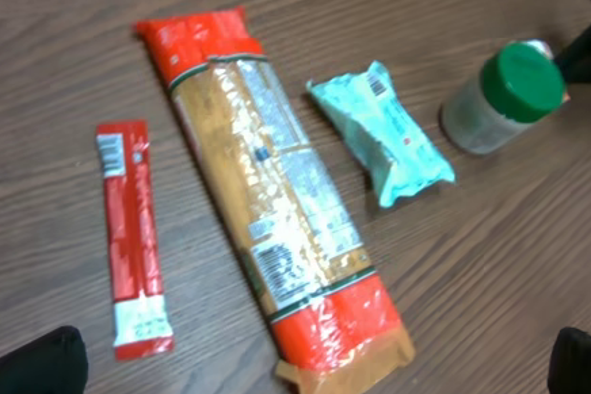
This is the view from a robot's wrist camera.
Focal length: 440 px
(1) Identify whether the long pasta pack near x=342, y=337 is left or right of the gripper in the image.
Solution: Right.
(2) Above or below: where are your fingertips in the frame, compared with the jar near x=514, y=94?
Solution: Below.
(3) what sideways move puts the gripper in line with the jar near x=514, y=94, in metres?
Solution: Right: 0.159 metres.
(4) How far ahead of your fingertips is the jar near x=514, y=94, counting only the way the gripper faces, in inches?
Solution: 10.8 inches.
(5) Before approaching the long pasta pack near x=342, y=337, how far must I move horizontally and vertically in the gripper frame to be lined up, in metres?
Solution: Right: 0.020 metres and down: 0.131 metres.
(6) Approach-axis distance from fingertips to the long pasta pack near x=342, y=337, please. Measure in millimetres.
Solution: 140 millimetres.
